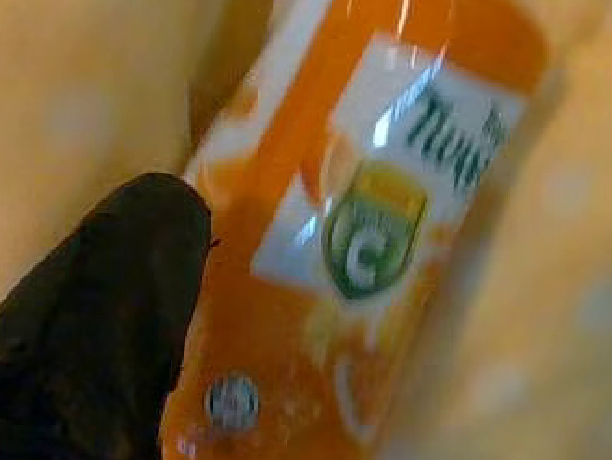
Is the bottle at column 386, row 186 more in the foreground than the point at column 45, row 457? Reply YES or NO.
NO
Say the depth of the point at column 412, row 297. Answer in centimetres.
13cm
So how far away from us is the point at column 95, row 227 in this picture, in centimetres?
9cm
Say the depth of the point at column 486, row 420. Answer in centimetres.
15cm
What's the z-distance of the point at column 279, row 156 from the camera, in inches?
5in
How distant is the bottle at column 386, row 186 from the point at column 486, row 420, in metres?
0.06m
